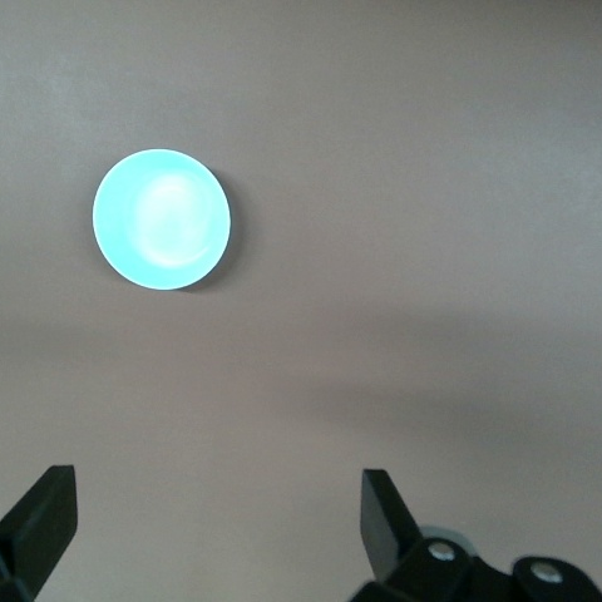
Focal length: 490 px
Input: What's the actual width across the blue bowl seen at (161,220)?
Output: 124 mm.
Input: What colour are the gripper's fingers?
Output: Black
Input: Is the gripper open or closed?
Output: The gripper is open, with a wide gap between its fingers.
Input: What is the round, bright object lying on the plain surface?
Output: It looks like a small bowl or shallow dish.
